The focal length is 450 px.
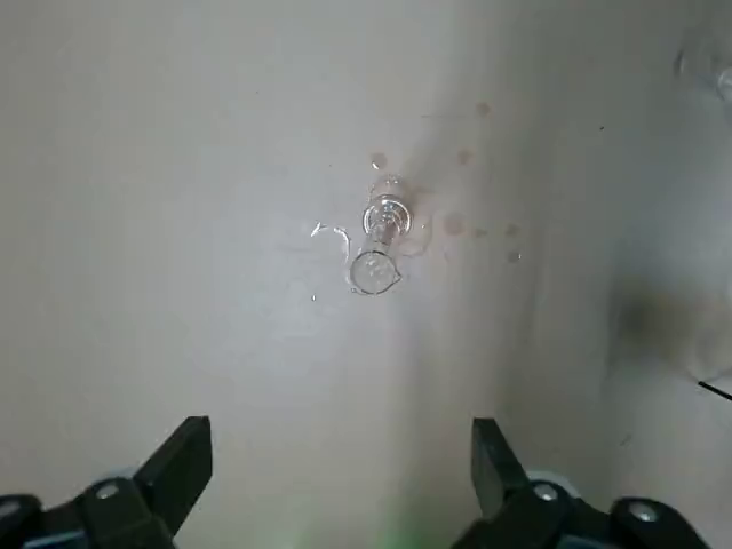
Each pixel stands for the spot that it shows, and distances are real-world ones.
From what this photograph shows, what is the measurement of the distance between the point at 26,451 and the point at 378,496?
1.728 feet

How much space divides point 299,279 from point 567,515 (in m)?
0.48

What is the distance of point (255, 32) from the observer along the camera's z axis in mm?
479

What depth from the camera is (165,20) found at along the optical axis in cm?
48.2

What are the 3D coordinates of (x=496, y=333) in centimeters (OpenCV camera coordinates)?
(16.0, 6.5, 55.1)

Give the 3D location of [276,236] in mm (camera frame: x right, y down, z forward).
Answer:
(-111, -54, 540)

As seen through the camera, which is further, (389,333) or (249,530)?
(249,530)

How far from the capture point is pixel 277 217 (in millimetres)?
533

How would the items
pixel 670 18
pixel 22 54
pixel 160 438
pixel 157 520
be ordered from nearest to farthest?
pixel 157 520 < pixel 670 18 < pixel 22 54 < pixel 160 438

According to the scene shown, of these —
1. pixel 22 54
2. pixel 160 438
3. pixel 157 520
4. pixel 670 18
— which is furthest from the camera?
pixel 160 438

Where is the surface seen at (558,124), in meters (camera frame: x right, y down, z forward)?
(0.208, -0.171, 0.481)

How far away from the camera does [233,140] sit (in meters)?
0.51

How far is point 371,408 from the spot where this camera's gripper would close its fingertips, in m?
0.45

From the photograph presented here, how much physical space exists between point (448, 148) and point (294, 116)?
0.18 meters

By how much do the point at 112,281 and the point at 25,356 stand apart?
0.18m

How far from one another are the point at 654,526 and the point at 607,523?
1.1cm

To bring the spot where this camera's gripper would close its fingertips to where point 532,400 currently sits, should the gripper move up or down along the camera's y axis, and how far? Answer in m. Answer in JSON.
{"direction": "down", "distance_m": 0.105}

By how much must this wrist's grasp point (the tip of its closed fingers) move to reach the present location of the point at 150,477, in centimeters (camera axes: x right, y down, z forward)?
(-4.6, -0.2, -4.7)

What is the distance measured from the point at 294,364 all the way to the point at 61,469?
0.41 m

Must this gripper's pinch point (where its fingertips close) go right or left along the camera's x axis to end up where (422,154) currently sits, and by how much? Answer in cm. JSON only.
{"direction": "right", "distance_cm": 7.0}

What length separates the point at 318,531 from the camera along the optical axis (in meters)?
0.66

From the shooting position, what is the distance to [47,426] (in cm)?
64.2

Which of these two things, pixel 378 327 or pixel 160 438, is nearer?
pixel 378 327

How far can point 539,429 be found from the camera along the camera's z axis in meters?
0.58

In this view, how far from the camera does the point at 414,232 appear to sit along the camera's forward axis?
1.724 feet

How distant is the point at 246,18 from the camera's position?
476 mm
